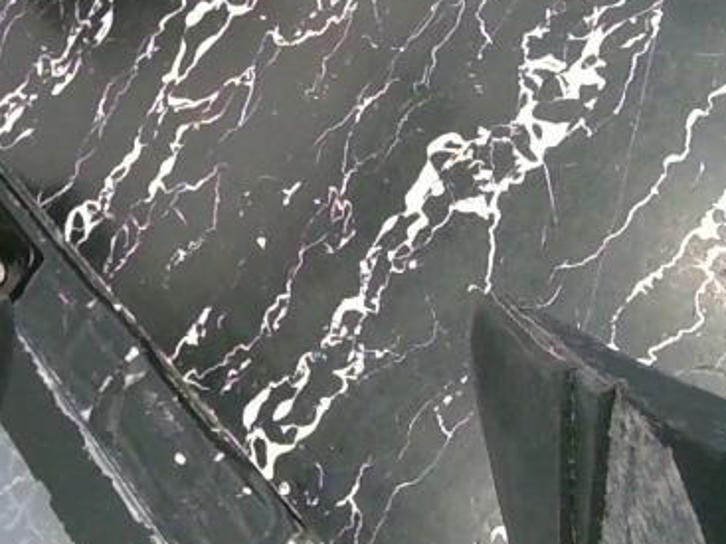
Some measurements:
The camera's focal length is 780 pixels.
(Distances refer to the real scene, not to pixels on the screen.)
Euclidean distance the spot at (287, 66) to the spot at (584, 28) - 17.8 cm.
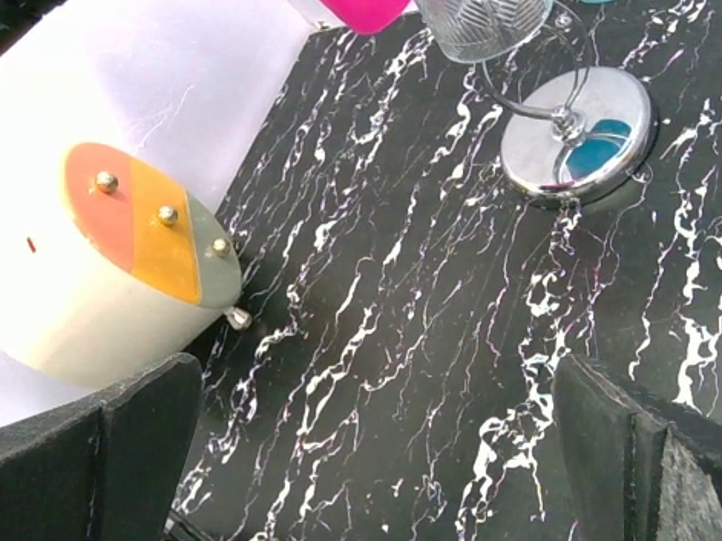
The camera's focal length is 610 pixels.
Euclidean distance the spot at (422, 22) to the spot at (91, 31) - 42.8 cm.
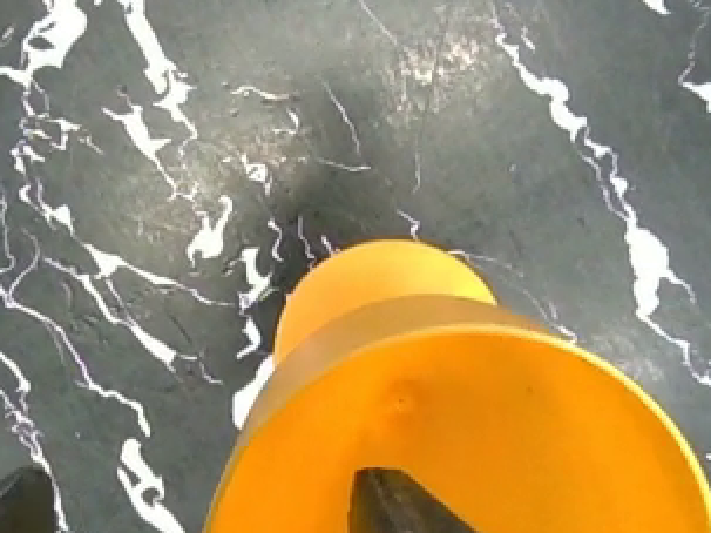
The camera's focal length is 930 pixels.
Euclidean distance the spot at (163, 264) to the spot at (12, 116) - 6.6 cm.
